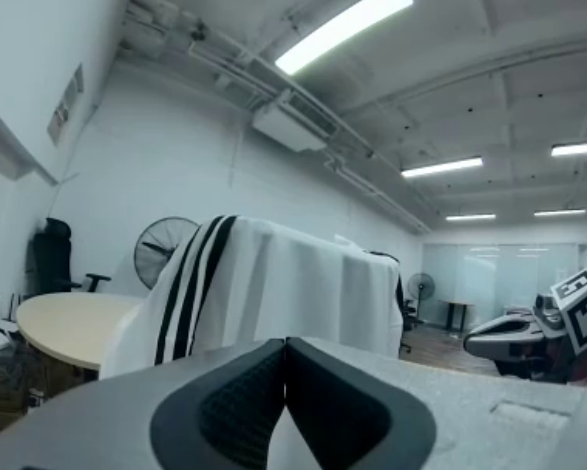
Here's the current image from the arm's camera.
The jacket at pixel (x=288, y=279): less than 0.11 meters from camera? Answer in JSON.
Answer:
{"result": false}
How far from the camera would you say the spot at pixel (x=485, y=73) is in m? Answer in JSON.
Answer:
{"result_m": 1.87}
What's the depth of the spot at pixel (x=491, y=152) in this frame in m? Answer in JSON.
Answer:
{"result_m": 3.61}
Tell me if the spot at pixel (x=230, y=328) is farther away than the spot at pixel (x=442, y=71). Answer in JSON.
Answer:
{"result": false}
